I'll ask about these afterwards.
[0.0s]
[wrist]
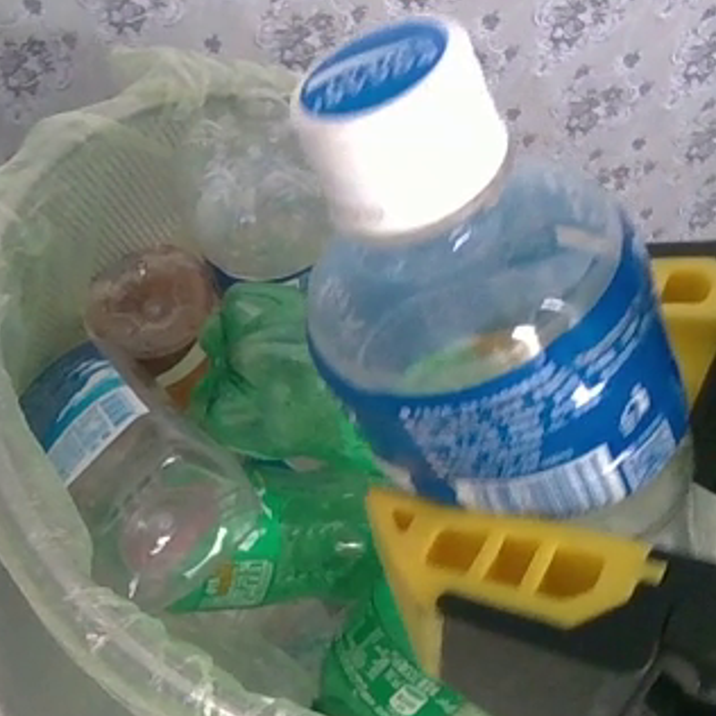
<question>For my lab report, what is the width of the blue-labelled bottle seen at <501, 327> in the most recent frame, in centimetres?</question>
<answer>6.1 centimetres</answer>
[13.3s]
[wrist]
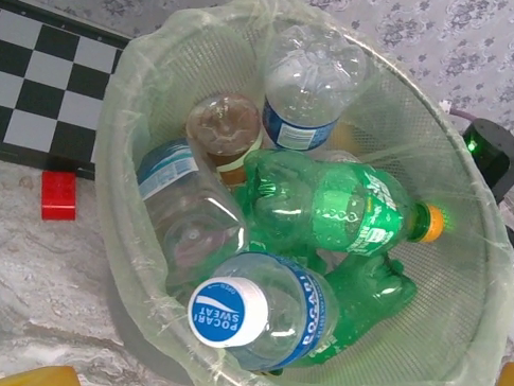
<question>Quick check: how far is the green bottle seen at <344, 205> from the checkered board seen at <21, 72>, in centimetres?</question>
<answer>38.7 centimetres</answer>
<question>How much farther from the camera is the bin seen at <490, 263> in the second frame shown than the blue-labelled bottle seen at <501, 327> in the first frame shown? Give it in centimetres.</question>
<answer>13.9 centimetres</answer>
